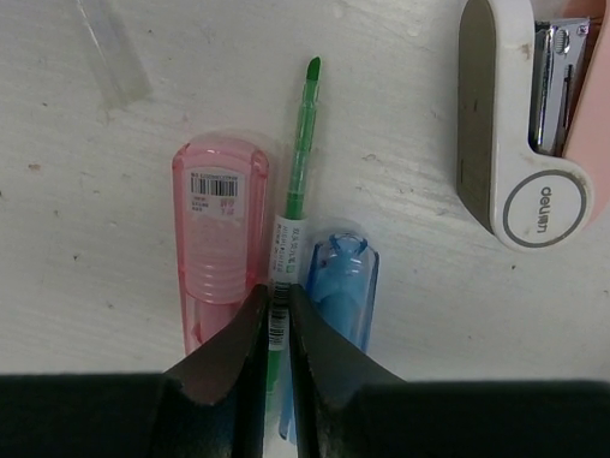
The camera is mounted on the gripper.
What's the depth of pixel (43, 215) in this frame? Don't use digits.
fifteen centimetres
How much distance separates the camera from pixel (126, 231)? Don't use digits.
fifteen centimetres
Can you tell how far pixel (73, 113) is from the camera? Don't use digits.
thirteen centimetres
